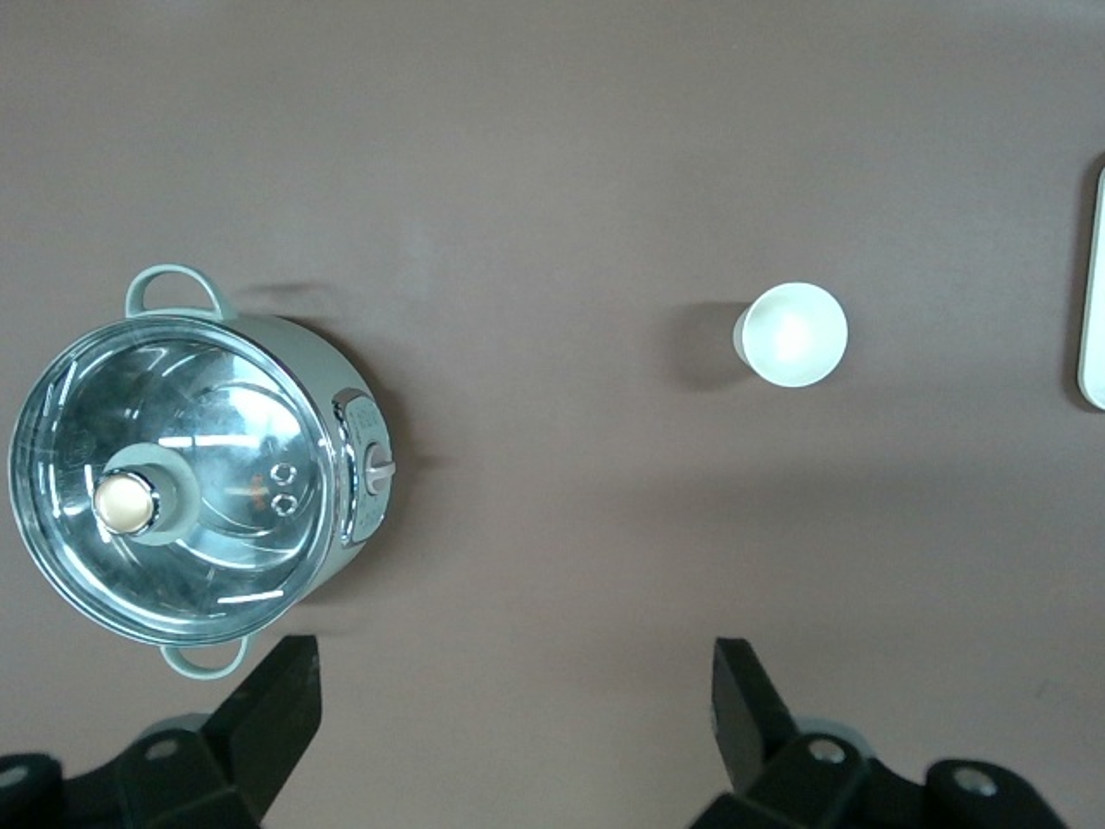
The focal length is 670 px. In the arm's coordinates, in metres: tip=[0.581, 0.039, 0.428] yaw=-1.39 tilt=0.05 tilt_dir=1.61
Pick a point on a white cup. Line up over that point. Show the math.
White cup: at (791, 332)
Where the gripper would land: (569, 451)
Offset right in the picture ≈ 0.170 m
Offset up in the picture ≈ 0.097 m
Picture right, in the arm's axes = (cos(yaw), sin(yaw)) = (cos(-1.39), sin(-1.39)) = (0.180, -0.984)
Picture up, in the arm's axes = (-sin(yaw), cos(yaw)) = (0.984, 0.180)
Move = offset right · picture right + offset up · picture up = 0.170 · (0.180, -0.984) + 0.097 · (0.984, 0.180) = (0.126, -0.150) m
New position = tip + move = (0.581, 0.039) + (0.126, -0.150) = (0.707, -0.111) m
Length of the move = √(0.126² + (-0.150)²) = 0.196 m
Already lined up (within 0.02 m)? 0.196 ≥ 0.02, so no
